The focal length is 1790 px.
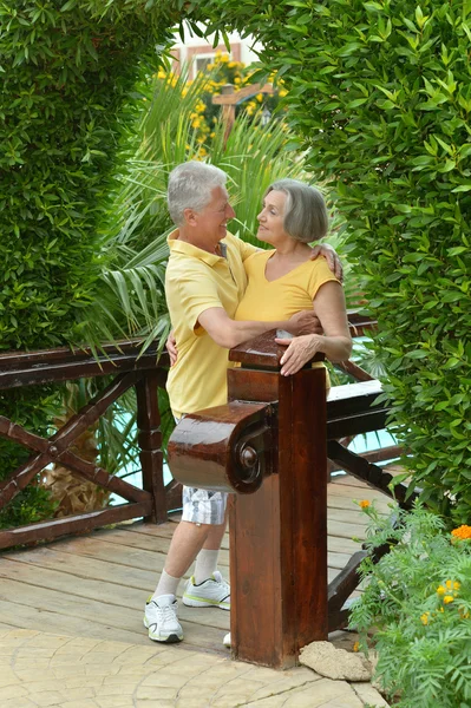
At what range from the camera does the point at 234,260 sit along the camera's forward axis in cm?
583

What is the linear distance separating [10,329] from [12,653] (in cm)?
217

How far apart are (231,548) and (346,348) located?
68 centimetres

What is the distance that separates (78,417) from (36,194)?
114 centimetres

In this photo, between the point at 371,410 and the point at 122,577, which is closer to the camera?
the point at 371,410

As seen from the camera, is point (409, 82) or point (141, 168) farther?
point (141, 168)

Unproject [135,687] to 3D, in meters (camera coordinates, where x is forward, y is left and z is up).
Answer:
(4.98, 0.28, -0.92)

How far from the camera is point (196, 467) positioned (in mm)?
4959

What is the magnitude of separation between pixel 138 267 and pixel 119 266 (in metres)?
0.32

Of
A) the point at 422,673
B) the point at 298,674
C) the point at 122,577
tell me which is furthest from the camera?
the point at 122,577

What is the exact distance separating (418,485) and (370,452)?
495 centimetres

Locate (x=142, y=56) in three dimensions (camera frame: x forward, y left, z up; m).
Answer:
(7.16, 0.37, 1.19)

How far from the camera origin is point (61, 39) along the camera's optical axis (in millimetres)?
6637

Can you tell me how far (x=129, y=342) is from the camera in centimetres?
798

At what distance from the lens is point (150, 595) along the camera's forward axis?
260 inches

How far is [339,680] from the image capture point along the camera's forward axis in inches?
193

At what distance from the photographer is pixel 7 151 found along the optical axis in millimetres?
7097

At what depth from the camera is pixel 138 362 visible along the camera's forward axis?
8.05 meters

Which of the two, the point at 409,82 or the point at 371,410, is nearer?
the point at 409,82

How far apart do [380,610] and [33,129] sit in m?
2.97

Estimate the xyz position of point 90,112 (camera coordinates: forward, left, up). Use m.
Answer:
(7.23, 0.58, 0.97)

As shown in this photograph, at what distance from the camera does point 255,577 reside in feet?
17.0

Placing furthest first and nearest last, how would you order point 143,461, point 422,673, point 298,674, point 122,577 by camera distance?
1. point 143,461
2. point 122,577
3. point 298,674
4. point 422,673
